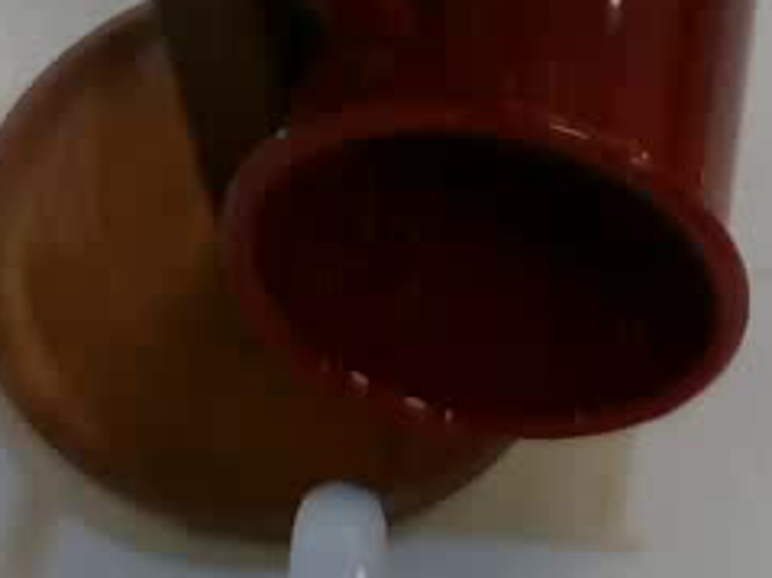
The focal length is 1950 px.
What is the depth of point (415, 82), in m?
0.33
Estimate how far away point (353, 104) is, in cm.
33.3
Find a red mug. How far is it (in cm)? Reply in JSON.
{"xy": [479, 224], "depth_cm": 41.5}
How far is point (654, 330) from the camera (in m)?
0.39
